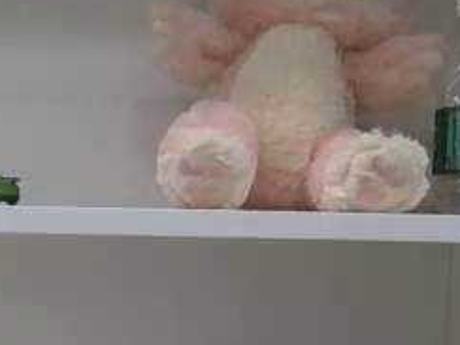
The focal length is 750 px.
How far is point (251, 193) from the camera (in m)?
0.59
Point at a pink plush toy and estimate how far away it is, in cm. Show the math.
Pixel: (300, 42)
Endpoints: (159, 63), (440, 63)
Size in the image = 440 − 159 = 281 px
True size ≈ 22.9 cm
Distance from the camera = focal length × true size ÷ size in the image = 750 × 22.9 ÷ 281 = 61.1 cm
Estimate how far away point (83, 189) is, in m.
0.73
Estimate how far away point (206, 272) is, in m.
0.74
